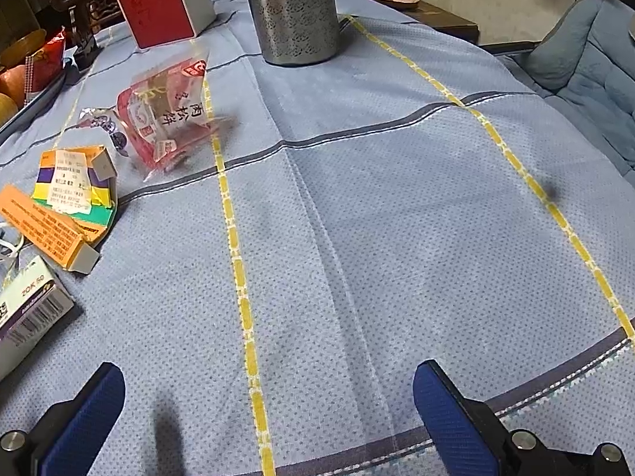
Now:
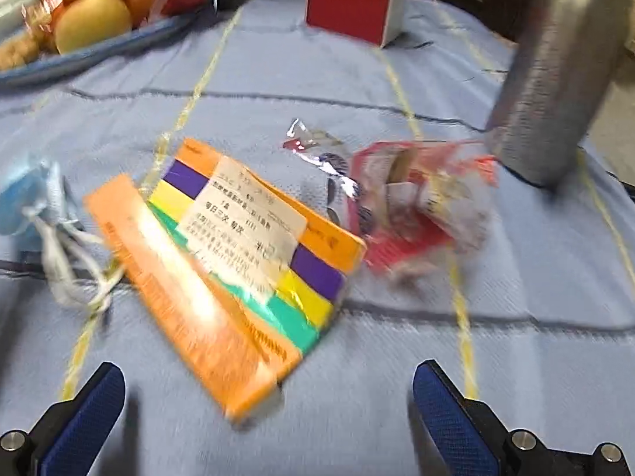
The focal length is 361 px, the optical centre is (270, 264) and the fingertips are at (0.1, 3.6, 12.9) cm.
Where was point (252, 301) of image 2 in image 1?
[83, 216]
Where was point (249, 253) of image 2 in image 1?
[77, 192]
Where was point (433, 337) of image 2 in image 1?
[196, 186]
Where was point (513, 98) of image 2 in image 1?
[261, 15]
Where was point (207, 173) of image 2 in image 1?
[53, 165]
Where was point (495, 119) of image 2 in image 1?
[262, 38]
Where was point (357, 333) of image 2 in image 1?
[141, 204]
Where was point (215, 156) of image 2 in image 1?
[55, 153]
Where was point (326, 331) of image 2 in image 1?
[122, 210]
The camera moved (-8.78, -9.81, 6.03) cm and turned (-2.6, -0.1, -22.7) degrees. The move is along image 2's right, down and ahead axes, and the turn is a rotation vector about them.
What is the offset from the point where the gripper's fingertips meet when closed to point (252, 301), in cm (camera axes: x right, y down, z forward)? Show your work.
In image 1: (83, 216)
Lens distortion: too large to triangulate
Estimated depth ≈ 13.8 cm
Right of the camera = (x − centre x) × depth ÷ focal length = (252 − 270) × 13.8 ÷ 361 = -0.7 cm
Down from the camera = (y − centre y) × depth ÷ focal length = (301 − 264) × 13.8 ÷ 361 = 1.4 cm
From the fingertips = (right, down, depth) − fingertips = (-0.7, 1.4, 13.8) − (0.1, 3.6, 12.9) = (-0.8, -2.2, 0.9) cm
Is that point where the fingertips would close? no
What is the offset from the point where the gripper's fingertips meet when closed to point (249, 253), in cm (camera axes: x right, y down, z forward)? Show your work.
In image 1: (77, 192)
Lens distortion: too large to triangulate
Estimated depth ≈ 14.1 cm
Right of the camera = (x − centre x) × depth ÷ focal length = (249 − 270) × 14.1 ÷ 361 = -0.8 cm
Down from the camera = (y − centre y) × depth ÷ focal length = (253 − 264) × 14.1 ÷ 361 = -0.4 cm
From the fingertips = (right, down, depth) − fingertips = (-0.8, -0.4, 14.1) − (0.1, 3.6, 12.9) = (-0.9, -4.0, 1.2) cm
Is that point where the fingertips would close? no
